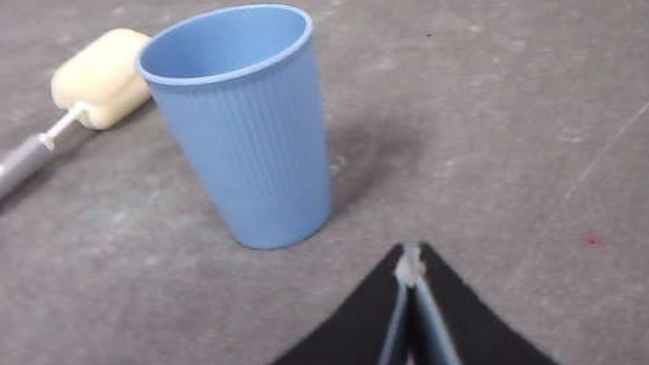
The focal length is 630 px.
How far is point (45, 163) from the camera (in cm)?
43.5
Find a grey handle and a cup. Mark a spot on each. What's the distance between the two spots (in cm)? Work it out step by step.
Grey handle: at (38, 149), depth ≈ 42.0 cm
Cup: at (258, 159), depth ≈ 29.0 cm
Offset in the image plane ≈ 17.6 cm
Depth offset = 42.0 − 29.0 = 13.0 cm
Distance = √(offset in the image plane² + depth offset²) = √(17.6² + 13.0²) = 21.9 cm
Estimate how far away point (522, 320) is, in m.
0.27
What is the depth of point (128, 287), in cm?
32.0
